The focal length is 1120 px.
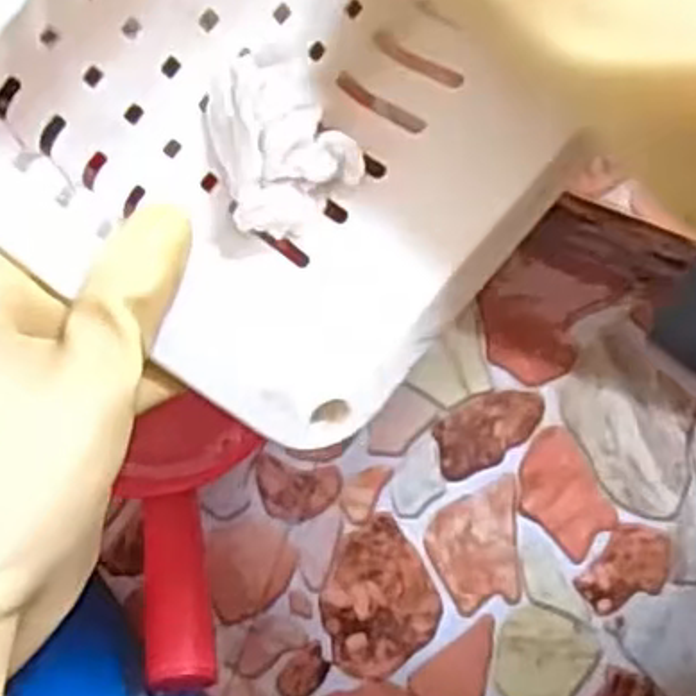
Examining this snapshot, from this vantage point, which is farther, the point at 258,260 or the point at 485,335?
the point at 485,335

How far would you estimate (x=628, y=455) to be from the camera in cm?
71.7

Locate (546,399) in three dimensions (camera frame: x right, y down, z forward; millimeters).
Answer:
(121, 32, 717)

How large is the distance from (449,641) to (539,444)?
134 mm

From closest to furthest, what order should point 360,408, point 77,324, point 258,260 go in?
1. point 77,324
2. point 360,408
3. point 258,260

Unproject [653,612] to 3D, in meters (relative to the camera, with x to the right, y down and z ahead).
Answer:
(0.184, 0.161, 0.716)

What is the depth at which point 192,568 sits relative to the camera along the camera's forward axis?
1.923 ft

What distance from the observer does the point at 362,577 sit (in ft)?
2.338

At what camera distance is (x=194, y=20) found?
40.8cm

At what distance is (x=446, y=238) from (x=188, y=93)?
0.371 ft

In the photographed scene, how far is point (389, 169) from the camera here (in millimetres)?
428

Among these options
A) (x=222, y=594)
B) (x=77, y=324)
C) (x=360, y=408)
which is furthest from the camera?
(x=222, y=594)

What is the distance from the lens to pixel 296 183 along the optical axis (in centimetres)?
42.4

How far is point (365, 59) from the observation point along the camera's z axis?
450 mm

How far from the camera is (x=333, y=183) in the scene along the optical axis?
43.0 centimetres

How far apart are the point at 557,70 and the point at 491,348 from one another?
1.316 ft

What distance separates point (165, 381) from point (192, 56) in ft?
0.448

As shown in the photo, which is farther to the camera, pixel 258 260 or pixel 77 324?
pixel 258 260

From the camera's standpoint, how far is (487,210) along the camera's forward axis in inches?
15.60

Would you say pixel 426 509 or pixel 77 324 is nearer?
pixel 77 324

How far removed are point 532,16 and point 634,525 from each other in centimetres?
45.7

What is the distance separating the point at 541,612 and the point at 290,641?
6.12 inches

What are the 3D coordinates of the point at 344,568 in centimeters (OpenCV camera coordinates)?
(-0.4, 13.8, 71.3)
